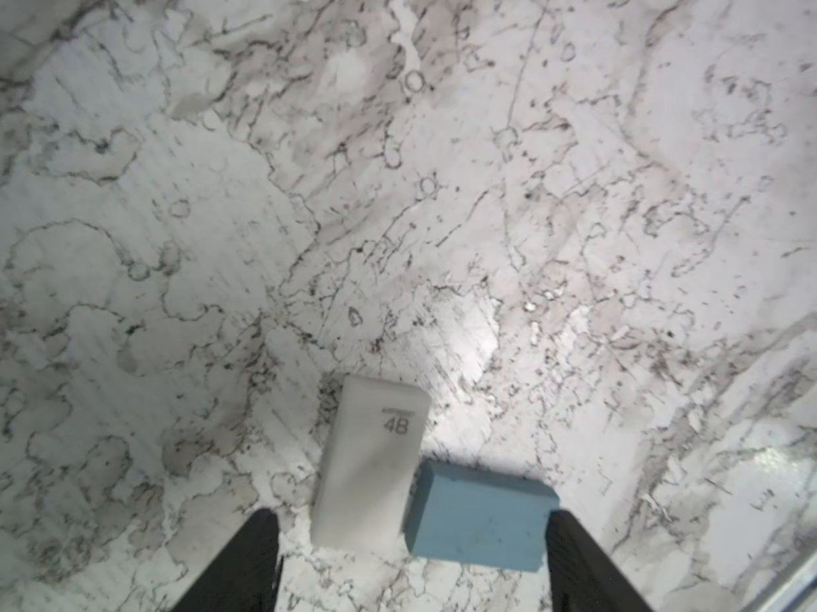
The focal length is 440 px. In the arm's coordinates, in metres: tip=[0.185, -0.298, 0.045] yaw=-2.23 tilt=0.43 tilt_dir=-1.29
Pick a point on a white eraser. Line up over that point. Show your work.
White eraser: pixel (369, 459)
Going straight down, the gripper lands at: (380, 469)
Gap right in the picture: about -0.003 m
Gap up in the picture: about 0.004 m
Picture right, in the arm's axes = (cos(yaw), sin(yaw)) = (cos(-2.23), sin(-2.23)) = (-0.612, -0.790)
Picture up, in the arm's axes = (-sin(yaw), cos(yaw)) = (0.790, -0.612)
Move = gap right * picture right + gap up * picture up = -0.003 * (-0.612, -0.790) + 0.004 * (0.790, -0.612) = (0.005, 0.000) m
Target = tip + move = (0.185, -0.298) + (0.005, 0.000) = (0.190, -0.298) m
Distance to move = sqrt(0.005^2 + 0.000^2) = 0.005 m
Lined up before moving (within 0.02 m)? 0.005 < 0.02, so yes
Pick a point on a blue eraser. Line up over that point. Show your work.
Blue eraser: pixel (478, 517)
Going straight down, the gripper lands at: (380, 469)
Gap right in the picture: about 0.029 m
Gap up in the picture: about -0.018 m
Picture right, in the arm's axes = (cos(yaw), sin(yaw)) = (cos(-2.23), sin(-2.23)) = (-0.612, -0.790)
Picture up, in the arm's axes = (-sin(yaw), cos(yaw)) = (0.790, -0.612)
Move = gap right * picture right + gap up * picture up = 0.029 * (-0.612, -0.790) + (-0.018) * (0.790, -0.612) = (-0.032, -0.012) m
Target = tip + move = (0.185, -0.298) + (-0.032, -0.012) = (0.153, -0.310) m
Distance to move = sqrt((-0.032)^2 + (-0.012)^2) = 0.034 m
Lined up before moving (within 0.02 m)? 0.034 >= 0.02, so no
